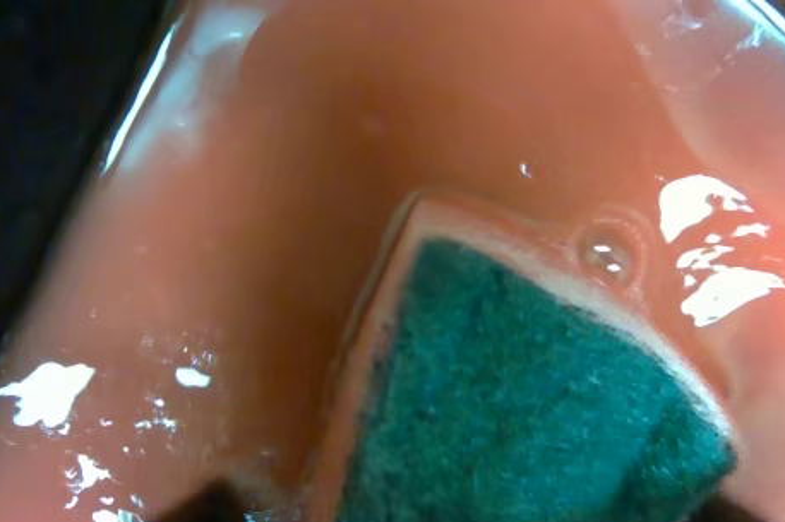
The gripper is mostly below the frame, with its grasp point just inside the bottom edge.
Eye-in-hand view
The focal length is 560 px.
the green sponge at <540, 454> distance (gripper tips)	1.0 in
